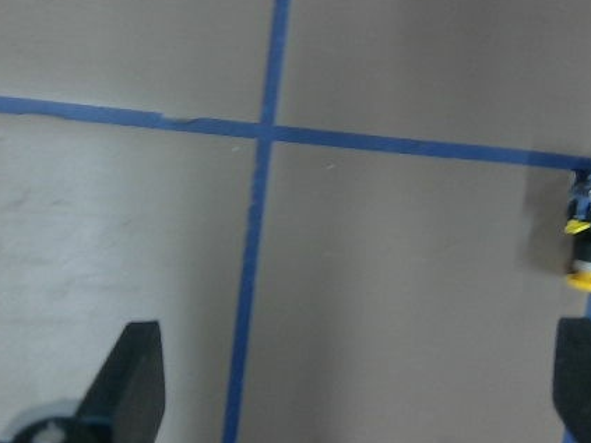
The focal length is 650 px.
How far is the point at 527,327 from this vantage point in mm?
449

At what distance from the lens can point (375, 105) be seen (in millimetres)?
407

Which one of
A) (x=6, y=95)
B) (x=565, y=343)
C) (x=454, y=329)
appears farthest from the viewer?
(x=454, y=329)

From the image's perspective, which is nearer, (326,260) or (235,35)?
(235,35)

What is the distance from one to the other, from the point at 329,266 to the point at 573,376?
0.29 metres

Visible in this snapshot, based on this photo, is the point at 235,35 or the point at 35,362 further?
the point at 35,362

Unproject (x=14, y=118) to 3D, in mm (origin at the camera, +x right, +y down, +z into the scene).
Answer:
(-165, -61, 385)

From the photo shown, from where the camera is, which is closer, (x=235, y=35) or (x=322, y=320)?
(x=235, y=35)

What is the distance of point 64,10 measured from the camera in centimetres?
37.6

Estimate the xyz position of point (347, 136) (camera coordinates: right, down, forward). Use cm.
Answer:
(3.3, -5.4, 40.9)

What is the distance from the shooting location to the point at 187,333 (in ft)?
1.38

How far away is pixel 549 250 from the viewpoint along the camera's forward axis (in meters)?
0.44

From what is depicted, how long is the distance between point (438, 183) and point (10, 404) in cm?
30.2

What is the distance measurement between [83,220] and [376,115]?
0.19m

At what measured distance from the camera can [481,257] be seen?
43.5cm

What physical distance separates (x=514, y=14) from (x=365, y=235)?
170mm

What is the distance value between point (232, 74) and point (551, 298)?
261 millimetres

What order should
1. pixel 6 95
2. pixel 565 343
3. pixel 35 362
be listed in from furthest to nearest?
1. pixel 35 362
2. pixel 6 95
3. pixel 565 343

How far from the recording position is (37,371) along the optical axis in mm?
416

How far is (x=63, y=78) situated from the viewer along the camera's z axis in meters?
0.38

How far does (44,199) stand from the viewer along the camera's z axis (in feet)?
1.30

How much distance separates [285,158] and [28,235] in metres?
0.16

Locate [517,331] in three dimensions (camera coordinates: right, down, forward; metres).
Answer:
(0.152, 0.075, 0.448)
